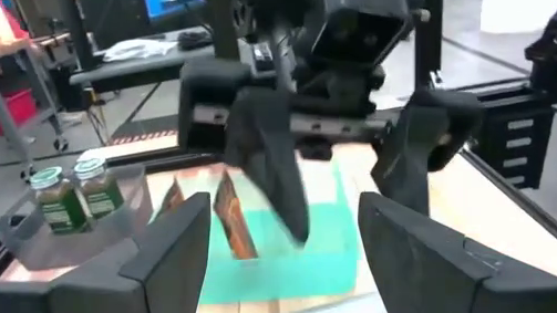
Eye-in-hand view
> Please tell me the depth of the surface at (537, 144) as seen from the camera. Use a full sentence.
The depth of the surface at (537, 144) is 28.9 inches.
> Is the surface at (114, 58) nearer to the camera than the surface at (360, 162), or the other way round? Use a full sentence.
When the surface at (360, 162) and the surface at (114, 58) are compared by distance to the camera, the closer is the surface at (360, 162).
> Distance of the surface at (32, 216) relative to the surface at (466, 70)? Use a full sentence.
From the surface at (466, 70) to the surface at (32, 216) it is 145.1 inches.
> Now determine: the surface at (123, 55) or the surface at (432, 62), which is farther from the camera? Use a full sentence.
Of the surface at (123, 55) and the surface at (432, 62), the more distant from the viewpoint is the surface at (123, 55).
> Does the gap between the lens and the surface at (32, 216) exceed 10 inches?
yes
